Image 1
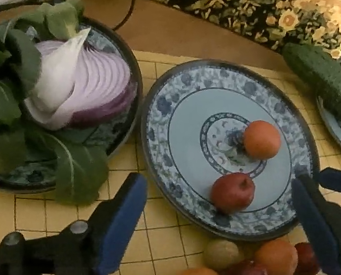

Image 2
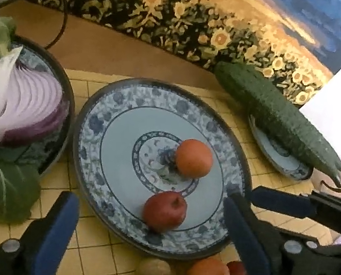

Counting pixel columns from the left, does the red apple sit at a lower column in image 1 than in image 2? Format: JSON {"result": "no"}
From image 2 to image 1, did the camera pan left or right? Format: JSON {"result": "left"}
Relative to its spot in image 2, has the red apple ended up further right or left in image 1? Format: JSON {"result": "right"}
